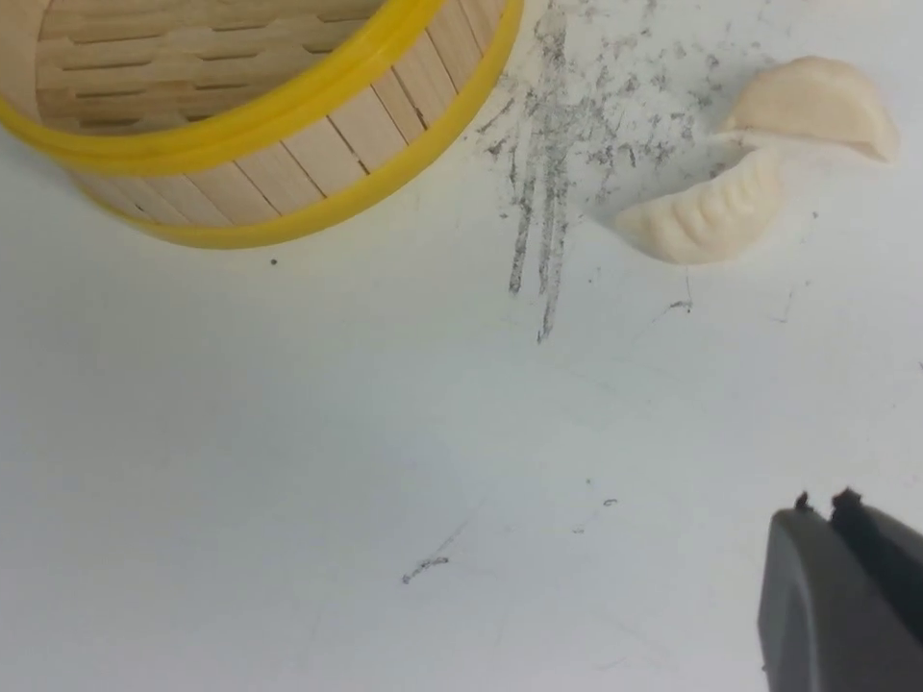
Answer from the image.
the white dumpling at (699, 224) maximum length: 4.7 centimeters
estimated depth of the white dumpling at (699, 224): 28.1 centimeters
